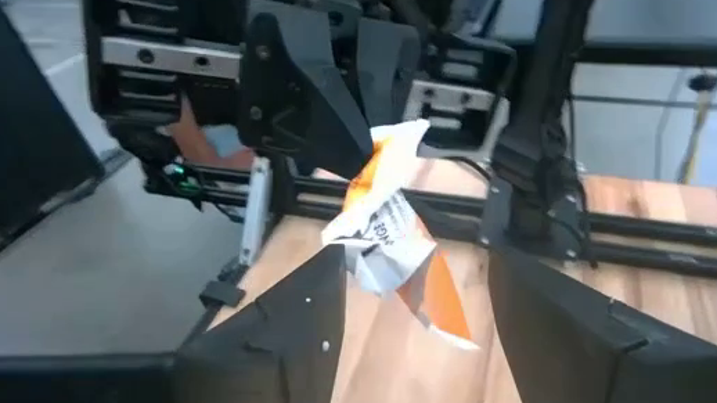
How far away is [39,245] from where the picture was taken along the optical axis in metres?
2.04

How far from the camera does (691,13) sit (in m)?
0.77

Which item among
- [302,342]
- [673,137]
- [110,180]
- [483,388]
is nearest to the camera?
[302,342]

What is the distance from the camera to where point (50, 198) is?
2.20 m

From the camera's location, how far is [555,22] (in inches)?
16.71

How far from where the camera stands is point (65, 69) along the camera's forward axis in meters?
3.05

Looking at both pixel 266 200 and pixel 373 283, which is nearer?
pixel 373 283

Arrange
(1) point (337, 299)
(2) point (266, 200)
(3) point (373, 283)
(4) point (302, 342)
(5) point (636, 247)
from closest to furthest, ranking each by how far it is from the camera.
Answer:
(4) point (302, 342) → (1) point (337, 299) → (3) point (373, 283) → (5) point (636, 247) → (2) point (266, 200)

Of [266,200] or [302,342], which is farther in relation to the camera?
[266,200]

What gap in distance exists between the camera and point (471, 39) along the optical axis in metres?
0.21

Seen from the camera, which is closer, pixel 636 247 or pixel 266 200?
pixel 636 247

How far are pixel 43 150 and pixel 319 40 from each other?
2.42 m

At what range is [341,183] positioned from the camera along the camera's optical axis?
72.2 cm

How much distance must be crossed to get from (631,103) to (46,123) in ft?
9.35

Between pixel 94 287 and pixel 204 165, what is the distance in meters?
1.32

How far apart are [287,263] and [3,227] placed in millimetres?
2035

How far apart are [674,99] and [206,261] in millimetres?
2402

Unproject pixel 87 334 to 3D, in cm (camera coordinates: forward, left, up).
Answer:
(162.9, 95.0, -46.7)

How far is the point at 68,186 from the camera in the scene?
226.6 cm

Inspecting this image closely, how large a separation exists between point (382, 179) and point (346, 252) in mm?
23

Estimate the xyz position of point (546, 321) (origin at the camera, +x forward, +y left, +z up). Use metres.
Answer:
(0.078, -0.033, -0.021)

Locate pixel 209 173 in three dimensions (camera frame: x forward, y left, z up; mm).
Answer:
(788, 256, 48)

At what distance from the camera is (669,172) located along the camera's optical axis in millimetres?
1798
